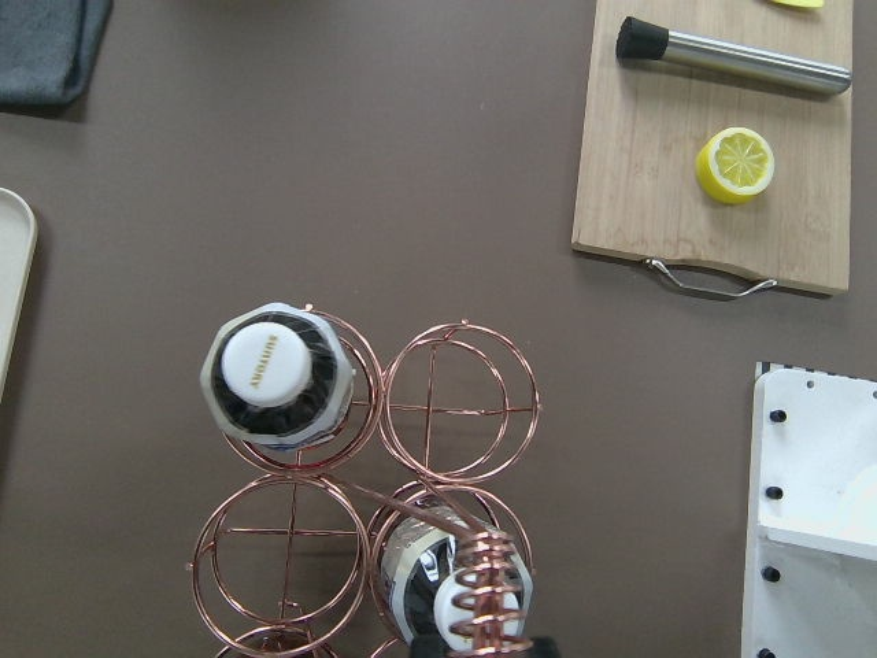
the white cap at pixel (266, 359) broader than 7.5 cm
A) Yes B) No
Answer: B)
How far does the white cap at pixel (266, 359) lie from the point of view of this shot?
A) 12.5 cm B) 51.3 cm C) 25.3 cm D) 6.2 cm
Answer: C)
